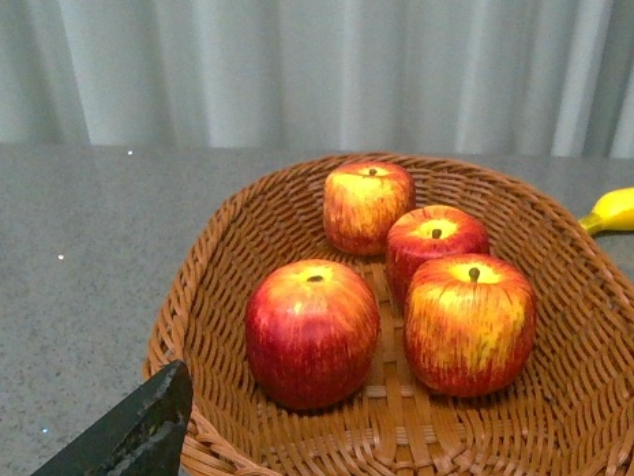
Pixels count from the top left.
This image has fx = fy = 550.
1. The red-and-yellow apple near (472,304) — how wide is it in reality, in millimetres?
64 millimetres
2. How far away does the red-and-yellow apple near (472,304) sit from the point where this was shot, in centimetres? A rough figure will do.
26 centimetres
